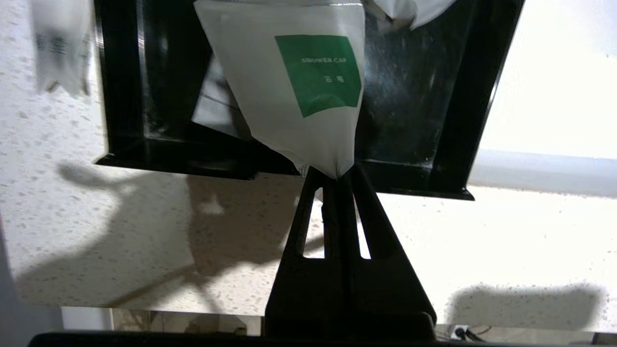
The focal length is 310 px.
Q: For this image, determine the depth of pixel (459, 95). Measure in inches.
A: 7.7 inches
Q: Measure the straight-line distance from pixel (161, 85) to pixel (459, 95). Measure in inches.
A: 7.3 inches
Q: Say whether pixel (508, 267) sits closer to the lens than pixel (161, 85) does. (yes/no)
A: No
